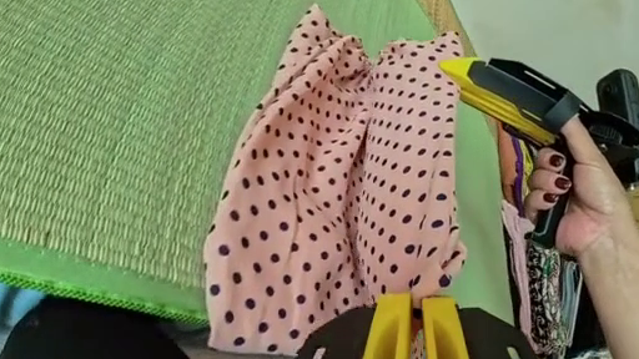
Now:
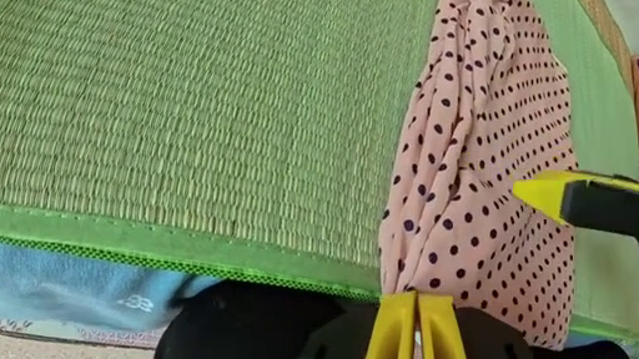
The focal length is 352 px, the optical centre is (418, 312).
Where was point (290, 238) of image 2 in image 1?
[101, 252]
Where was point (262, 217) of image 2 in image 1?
[75, 229]
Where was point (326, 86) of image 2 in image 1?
[156, 105]
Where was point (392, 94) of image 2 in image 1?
[226, 117]
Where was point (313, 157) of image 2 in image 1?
[133, 173]
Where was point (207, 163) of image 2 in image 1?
[30, 175]
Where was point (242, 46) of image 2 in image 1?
[83, 64]
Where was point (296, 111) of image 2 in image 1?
[122, 128]
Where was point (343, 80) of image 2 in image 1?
[175, 100]
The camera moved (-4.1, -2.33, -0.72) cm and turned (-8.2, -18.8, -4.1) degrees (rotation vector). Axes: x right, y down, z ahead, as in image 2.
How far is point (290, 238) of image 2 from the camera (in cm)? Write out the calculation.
In image 1: (101, 252)
Lens distortion: too large to triangulate
Depth ≈ 18.6 cm
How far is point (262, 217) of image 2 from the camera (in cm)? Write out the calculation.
In image 1: (75, 229)
Lens distortion: too large to triangulate
Depth ≈ 17.5 cm
